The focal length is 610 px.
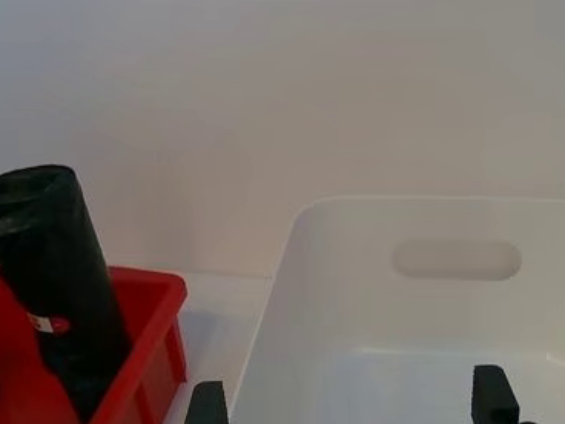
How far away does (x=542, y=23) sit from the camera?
34.2 centimetres

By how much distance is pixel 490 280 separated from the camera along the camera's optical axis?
365mm

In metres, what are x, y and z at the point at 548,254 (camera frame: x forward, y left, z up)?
(0.344, -0.157, -0.025)

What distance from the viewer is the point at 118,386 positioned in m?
0.31

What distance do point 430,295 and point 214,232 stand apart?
18.6 cm

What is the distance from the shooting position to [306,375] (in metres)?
0.37

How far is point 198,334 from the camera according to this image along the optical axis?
44.8 cm

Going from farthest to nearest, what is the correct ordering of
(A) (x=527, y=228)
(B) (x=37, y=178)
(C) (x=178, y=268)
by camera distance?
(C) (x=178, y=268), (A) (x=527, y=228), (B) (x=37, y=178)

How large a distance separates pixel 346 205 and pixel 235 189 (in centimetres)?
12.5

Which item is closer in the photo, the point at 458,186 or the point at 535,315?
the point at 535,315

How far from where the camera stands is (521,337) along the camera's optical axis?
0.37 meters

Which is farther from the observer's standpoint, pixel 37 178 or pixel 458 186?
pixel 458 186

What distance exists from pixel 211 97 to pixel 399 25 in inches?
5.44

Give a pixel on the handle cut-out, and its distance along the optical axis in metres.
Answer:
(458, 260), 0.364 metres

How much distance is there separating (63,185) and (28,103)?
19.5cm

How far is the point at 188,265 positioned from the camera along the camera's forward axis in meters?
0.51

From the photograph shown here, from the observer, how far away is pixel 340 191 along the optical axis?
43.8 centimetres

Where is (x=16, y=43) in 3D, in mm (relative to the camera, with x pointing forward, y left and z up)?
(436, 185, 118)
